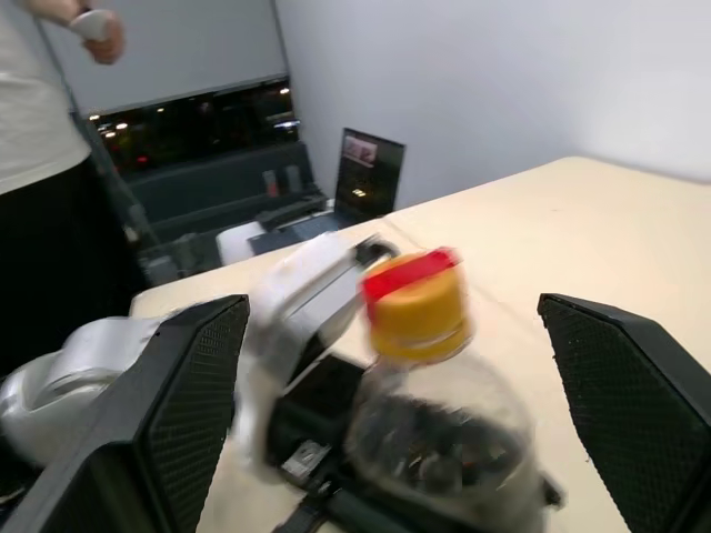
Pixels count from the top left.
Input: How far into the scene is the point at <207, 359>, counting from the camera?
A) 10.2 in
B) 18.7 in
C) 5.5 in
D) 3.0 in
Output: D
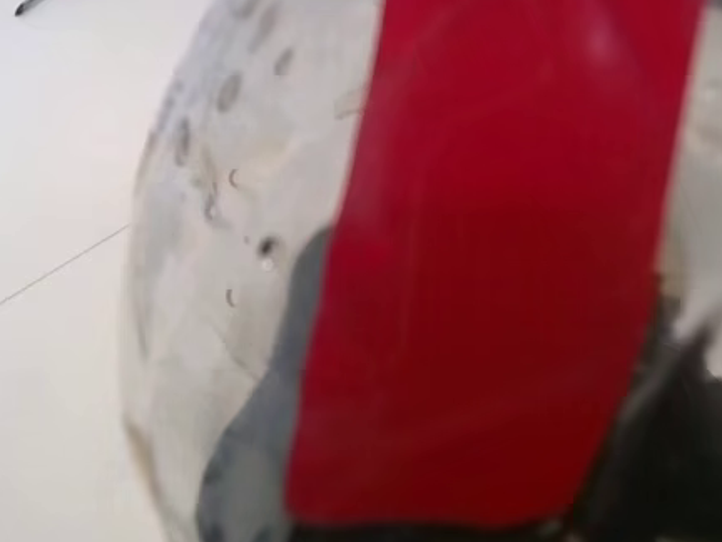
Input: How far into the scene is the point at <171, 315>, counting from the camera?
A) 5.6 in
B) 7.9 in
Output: B
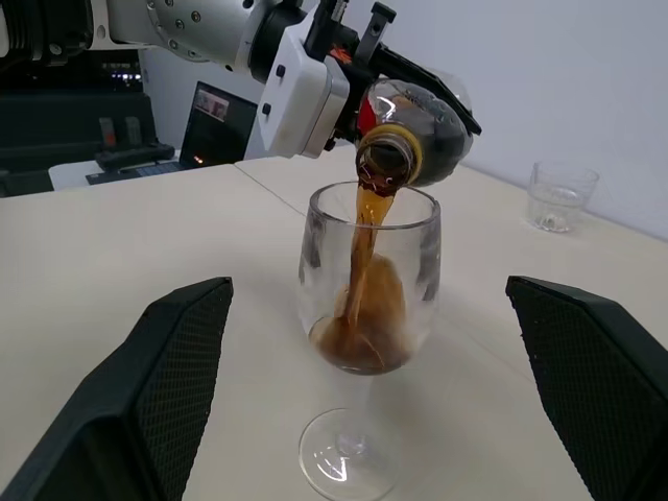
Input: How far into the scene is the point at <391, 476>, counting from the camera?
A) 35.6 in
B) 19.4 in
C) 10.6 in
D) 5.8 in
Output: C
